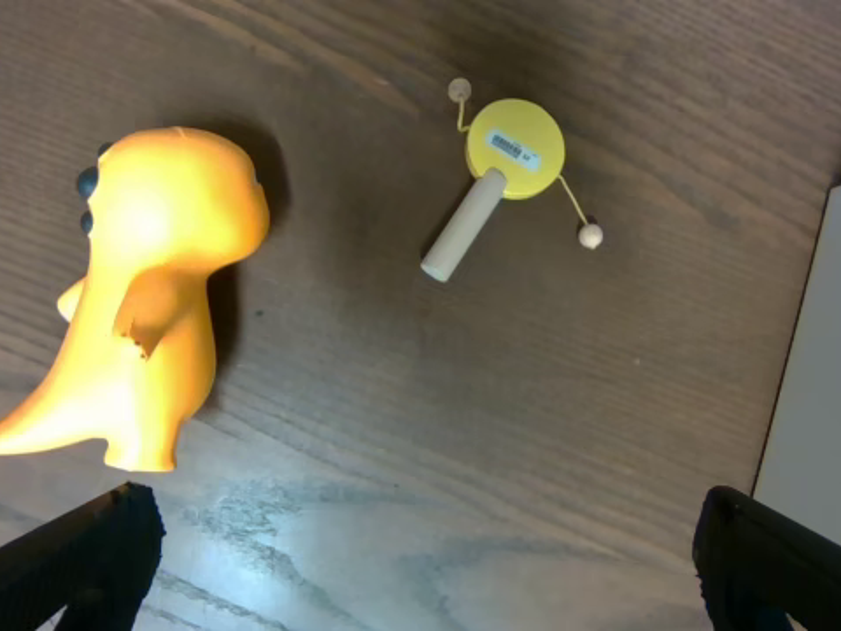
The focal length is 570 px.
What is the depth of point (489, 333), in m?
0.29
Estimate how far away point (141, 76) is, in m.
0.27
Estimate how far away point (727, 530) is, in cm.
8.5
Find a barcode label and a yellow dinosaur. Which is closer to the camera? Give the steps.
Barcode label: at (503, 142), depth ≈ 28.1 cm
Yellow dinosaur: at (176, 225), depth ≈ 21.7 cm
Comparison: 21.7 < 28.1
Closer: yellow dinosaur
